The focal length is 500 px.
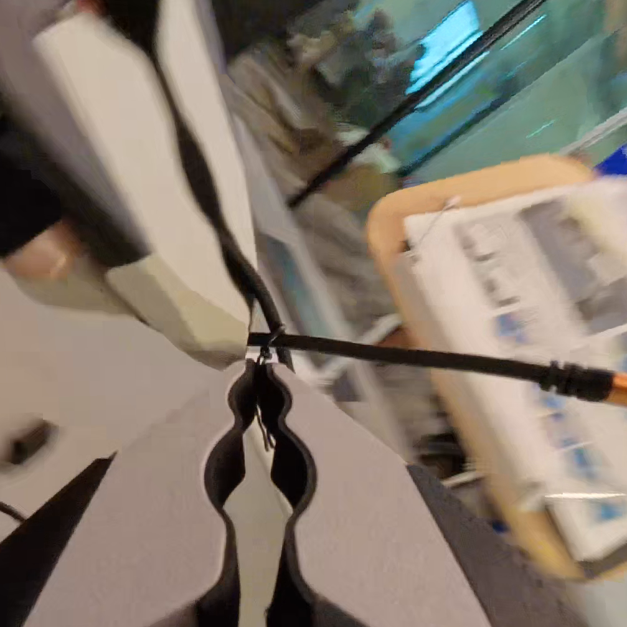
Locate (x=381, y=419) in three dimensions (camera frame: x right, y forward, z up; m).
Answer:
(0.091, 0.692, -0.156)

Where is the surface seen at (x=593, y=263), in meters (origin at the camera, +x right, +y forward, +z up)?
(0.230, 0.469, 0.031)

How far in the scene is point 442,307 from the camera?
397mm

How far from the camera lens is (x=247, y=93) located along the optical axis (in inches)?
155.54

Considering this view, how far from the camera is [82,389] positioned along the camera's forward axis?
296mm

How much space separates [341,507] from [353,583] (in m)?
0.015

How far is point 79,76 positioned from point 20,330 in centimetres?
23.6

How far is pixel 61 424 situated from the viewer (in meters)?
0.268

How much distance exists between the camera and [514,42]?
5185 millimetres

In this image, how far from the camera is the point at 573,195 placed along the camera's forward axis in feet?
1.649

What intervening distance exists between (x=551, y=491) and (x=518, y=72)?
5540mm

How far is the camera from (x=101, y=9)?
0.131m

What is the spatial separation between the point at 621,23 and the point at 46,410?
5.611m

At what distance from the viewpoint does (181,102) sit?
0.425 feet

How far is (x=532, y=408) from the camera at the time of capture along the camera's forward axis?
0.385 metres

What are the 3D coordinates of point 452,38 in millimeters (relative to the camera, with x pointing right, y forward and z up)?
(1184, 5329, 2330)
